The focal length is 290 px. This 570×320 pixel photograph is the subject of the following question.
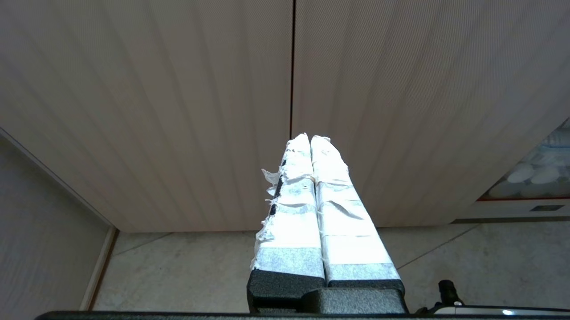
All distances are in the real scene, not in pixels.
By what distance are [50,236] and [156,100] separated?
0.422m

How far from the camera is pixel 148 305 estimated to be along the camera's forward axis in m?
0.684

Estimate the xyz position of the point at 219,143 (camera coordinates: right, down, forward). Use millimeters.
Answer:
(-103, -32, 452)

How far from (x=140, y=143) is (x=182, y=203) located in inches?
7.83

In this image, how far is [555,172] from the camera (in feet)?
2.193

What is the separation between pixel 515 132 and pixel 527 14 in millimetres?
219

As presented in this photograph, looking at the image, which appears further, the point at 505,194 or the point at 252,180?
the point at 505,194

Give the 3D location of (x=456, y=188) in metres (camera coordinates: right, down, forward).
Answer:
(0.353, 0.051, 0.595)

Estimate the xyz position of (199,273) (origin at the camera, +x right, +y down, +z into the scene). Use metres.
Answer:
(-0.215, 0.275, 0.722)

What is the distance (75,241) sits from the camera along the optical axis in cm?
63.8

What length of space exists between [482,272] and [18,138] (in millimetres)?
999

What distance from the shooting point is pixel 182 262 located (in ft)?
2.425

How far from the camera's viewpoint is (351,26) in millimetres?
302

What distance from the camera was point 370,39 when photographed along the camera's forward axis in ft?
1.033

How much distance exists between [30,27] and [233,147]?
0.267 metres

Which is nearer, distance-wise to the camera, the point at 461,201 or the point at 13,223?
the point at 13,223

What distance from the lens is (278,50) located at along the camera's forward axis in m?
0.322

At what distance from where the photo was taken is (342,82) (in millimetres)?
361

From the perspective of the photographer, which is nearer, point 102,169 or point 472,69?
point 472,69

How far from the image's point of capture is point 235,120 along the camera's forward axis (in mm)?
412

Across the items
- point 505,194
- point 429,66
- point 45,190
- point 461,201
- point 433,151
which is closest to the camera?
point 429,66

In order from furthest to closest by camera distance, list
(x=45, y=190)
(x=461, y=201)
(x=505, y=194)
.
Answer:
(x=505, y=194) → (x=461, y=201) → (x=45, y=190)

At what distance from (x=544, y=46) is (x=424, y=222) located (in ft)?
1.612
